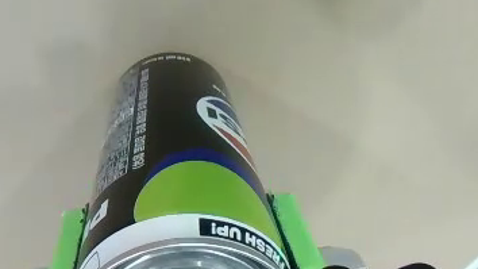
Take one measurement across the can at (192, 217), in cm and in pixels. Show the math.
Actual size ≈ 4.8 cm
Endpoints: (87, 217), (273, 217)
Size in the image = 273 - 87 = 186 px
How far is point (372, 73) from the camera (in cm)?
23.8
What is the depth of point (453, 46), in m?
0.23
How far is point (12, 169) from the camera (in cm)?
26.0
